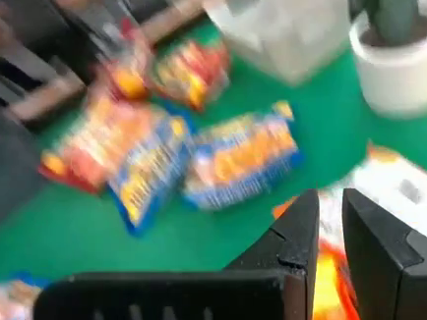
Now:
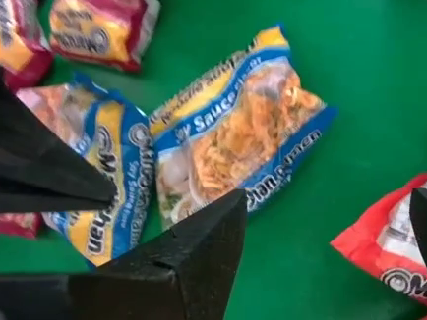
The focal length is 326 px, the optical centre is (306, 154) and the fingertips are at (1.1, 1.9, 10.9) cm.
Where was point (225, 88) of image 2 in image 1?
[247, 126]
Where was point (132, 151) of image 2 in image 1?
[182, 147]
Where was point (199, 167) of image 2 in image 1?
[216, 165]
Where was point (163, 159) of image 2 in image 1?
[198, 158]
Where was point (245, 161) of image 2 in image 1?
[244, 166]
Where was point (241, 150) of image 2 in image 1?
[244, 161]
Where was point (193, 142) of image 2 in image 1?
[218, 152]
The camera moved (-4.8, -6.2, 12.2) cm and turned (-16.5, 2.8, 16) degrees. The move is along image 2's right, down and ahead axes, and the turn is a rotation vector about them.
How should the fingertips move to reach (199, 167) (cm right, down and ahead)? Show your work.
Same point in image 1: (216, 165)
Lens distortion: small
Without the rotation = (216, 165) rotated by (16.5, -2.8, -16) degrees = (190, 98)
Disparity in y = 98 - 167 = -69 px
Pixels from centre = 98 - 154 = -56 px
Depth = (focal length * move down - pixels from centre * move ahead) / disparity = (326 * (-6.2) - (-56) * 12.2) / (-69) = (-2021.2 - (-683.2)) / (-69) = -1338 / (-69) = 19.4 cm
Right of the camera = (x - centre x) * depth / focal length = (199 - 306) * 19.4 / 326 = -6.4 cm
Down from the camera = (y - centre y) * depth / focal length = (167 - 154) * 19.4 / 326 = 0.8 cm
From the fingertips = (right, down, depth) - fingertips = (-6.4, 0.8, 19.4) - (1.1, 1.9, 10.9) = (-7.5, -1.1, 8.5) cm
Between the fingers? no
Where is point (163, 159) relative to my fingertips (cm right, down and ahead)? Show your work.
Same point in image 1: (198, 158)
Lens distortion: small
Without the rotation = (198, 158) rotated by (16.5, -2.8, -16) degrees = (169, 96)
Disparity in y = 96 - 159 = -63 px
Pixels from centre = 96 - 154 = -58 px
Depth = (focal length * move down - pixels from centre * move ahead) / disparity = (326 * (-6.2) - (-58) * 12.2) / (-63) = (-2021.2 - (-707.6)) / (-63) = -1313.6 / (-63) = 20.9 cm
Right of the camera = (x - centre x) * depth / focal length = (163 - 306) * 20.9 / 326 = -9.2 cm
Down from the camera = (y - centre y) * depth / focal length = (159 - 154) * 20.9 / 326 = 0.3 cm
From the fingertips = (right, down, depth) - fingertips = (-9.2, 0.3, 20.9) - (1.1, 1.9, 10.9) = (-10.3, -1.6, 10.0) cm
Between the fingers? no
